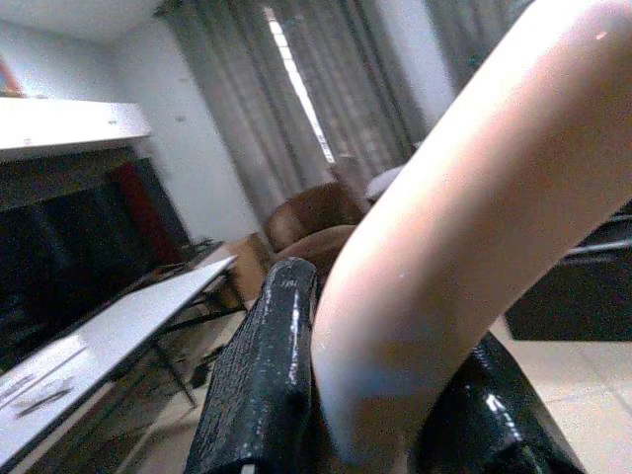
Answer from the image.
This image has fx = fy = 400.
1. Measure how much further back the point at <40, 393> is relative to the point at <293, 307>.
890 millimetres
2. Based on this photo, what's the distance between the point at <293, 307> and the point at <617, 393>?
1247 millimetres
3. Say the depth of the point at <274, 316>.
67 millimetres
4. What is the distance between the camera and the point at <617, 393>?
982 millimetres
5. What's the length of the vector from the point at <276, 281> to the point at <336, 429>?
29 millimetres
